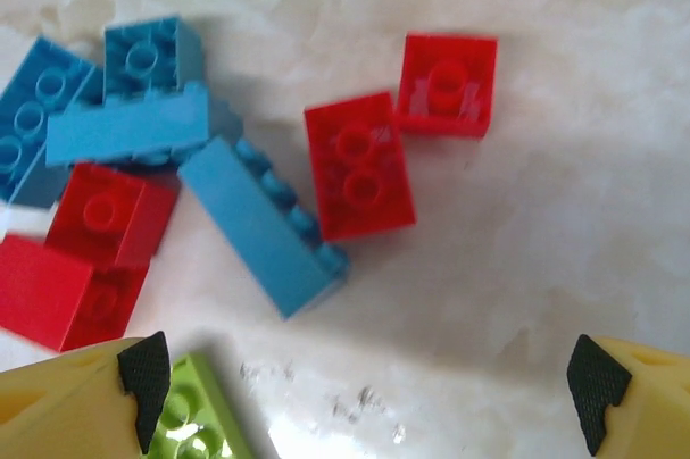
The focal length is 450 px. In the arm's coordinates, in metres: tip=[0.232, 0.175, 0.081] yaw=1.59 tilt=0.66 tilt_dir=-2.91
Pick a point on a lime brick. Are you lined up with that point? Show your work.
Lime brick: pixel (199, 418)
Spot straight below the gripper: (398, 324)
Gap right in the picture ≈ -0.071 m
Gap up in the picture ≈ -0.032 m
Picture right, in the arm's axes = (cos(yaw), sin(yaw)) = (cos(1.59), sin(1.59)) = (-0.019, 1.000)
Picture up, in the arm's axes = (-sin(yaw), cos(yaw)) = (-1.000, -0.019)
Move = gap right × picture right + gap up × picture up = -0.071 × (-0.019, 1.000) + (-0.032) × (-1.000, -0.019) = (0.033, -0.070) m
Target = tip + move = (0.232, 0.175) + (0.033, -0.070) = (0.265, 0.105) m
Length of the move = √(0.033² + (-0.070)²) = 0.077 m
Lined up (within 0.02 m)? 0.077 ≥ 0.02, so no
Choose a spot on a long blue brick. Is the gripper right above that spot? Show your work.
Long blue brick: pixel (263, 226)
Spot straight below the gripper: (398, 324)
Gap right in the picture ≈ -0.040 m
Gap up in the picture ≈ 0.034 m
Picture right, in the arm's axes = (cos(yaw), sin(yaw)) = (cos(1.59), sin(1.59)) = (-0.019, 1.000)
Picture up, in the arm's axes = (-sin(yaw), cos(yaw)) = (-1.000, -0.019)
Move = gap right × picture right + gap up × picture up = -0.040 × (-0.019, 1.000) + 0.034 × (-1.000, -0.019) = (-0.033, -0.041) m
Target = tip + move = (0.232, 0.175) + (-0.033, -0.041) = (0.199, 0.134) m
Length of the move = √((-0.033)² + (-0.041)²) = 0.053 m
Lined up (within 0.02 m)? 0.053 ≥ 0.02, so no
